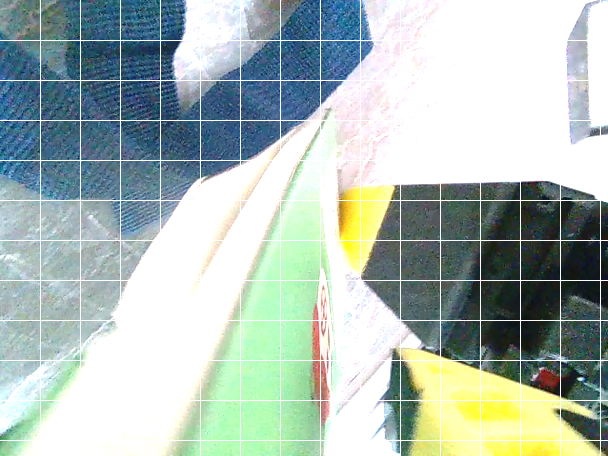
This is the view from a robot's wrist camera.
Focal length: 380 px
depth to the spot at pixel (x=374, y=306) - 22.5 centimeters
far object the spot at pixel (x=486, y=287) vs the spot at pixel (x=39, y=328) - The spot at pixel (x=486, y=287)
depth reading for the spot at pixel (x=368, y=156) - 18.3 centimeters
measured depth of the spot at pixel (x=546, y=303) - 10.3 centimeters
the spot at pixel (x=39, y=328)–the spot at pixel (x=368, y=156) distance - 14.6 centimeters
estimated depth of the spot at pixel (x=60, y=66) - 8.3 centimeters
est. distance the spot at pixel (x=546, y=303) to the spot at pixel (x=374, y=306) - 12.8 centimeters
